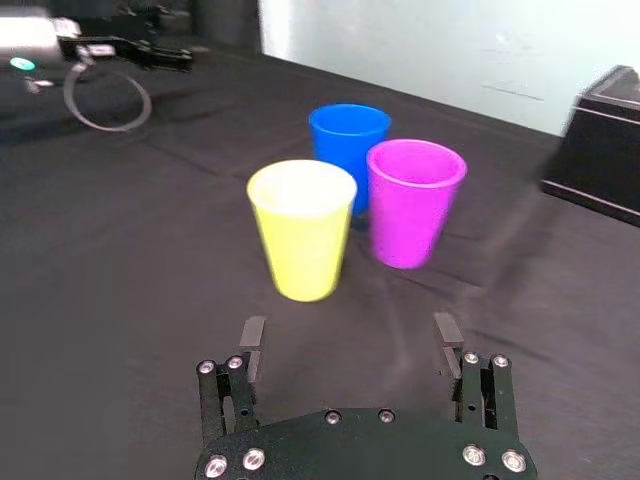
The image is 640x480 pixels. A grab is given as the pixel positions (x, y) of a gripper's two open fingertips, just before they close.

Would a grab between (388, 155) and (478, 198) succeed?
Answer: No

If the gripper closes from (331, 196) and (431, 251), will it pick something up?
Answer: No

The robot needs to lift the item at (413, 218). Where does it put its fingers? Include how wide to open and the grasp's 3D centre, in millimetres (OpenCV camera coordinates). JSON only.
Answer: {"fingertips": [[351, 189], [471, 207]], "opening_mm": 86, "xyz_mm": [62, -35, 285]}

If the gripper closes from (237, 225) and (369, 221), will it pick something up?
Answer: Yes

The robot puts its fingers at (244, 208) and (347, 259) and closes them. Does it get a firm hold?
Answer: Yes

